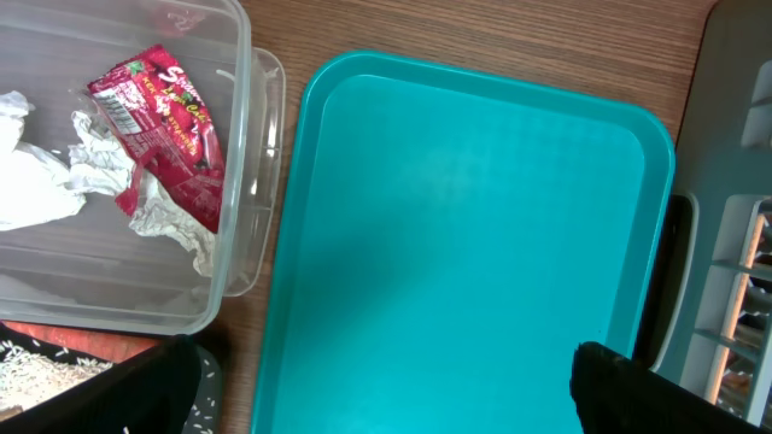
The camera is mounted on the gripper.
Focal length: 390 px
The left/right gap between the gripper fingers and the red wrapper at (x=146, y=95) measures 168 millimetres left.
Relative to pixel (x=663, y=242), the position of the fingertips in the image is lower.
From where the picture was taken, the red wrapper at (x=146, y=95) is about 271 millimetres away.
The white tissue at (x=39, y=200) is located 312 millimetres from the end effector's fingertips.
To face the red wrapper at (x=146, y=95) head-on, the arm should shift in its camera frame up.
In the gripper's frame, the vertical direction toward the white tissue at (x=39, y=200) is down.
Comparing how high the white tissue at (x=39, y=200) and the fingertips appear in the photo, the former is higher.
